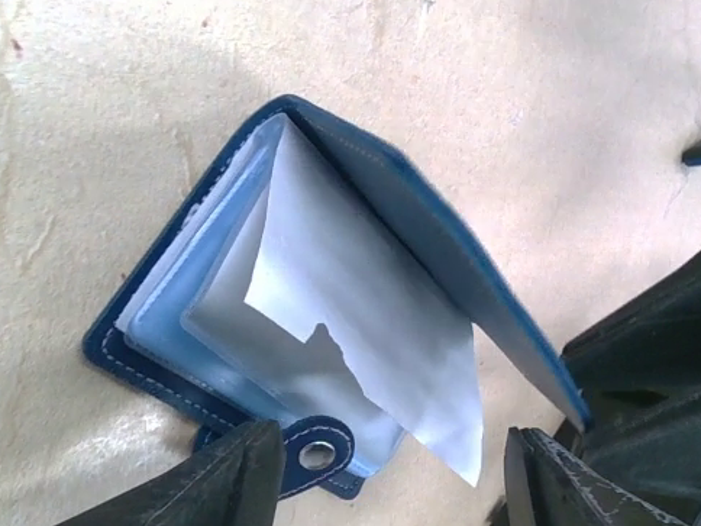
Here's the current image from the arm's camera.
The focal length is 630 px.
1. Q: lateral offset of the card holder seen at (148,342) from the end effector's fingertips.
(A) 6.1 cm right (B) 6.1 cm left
B
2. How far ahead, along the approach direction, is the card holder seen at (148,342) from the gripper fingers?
2.0 cm.
